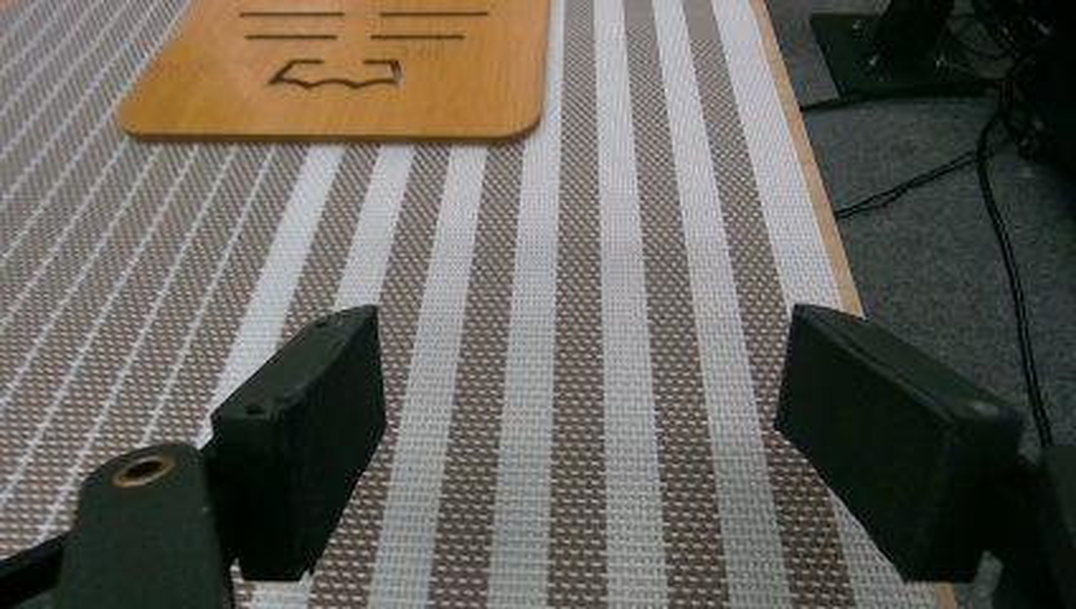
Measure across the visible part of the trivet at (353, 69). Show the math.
Actual size ≈ 13.9 cm
Opposite edges: (148, 69), (541, 69)
Size in pixels = 541 − 148 = 393 px
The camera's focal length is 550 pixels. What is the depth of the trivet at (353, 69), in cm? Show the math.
Distance from the camera = focal length × actual size ÷ size in pixels = 550 × 13.9 ÷ 393 = 19.5 cm
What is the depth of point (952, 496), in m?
0.063
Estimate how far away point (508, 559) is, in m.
0.107
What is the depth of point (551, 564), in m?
0.107
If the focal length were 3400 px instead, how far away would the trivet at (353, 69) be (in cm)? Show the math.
Distance from the camera = focal length × actual size ÷ size in pixels = 3400 × 13.9 ÷ 393 = 120.3 cm
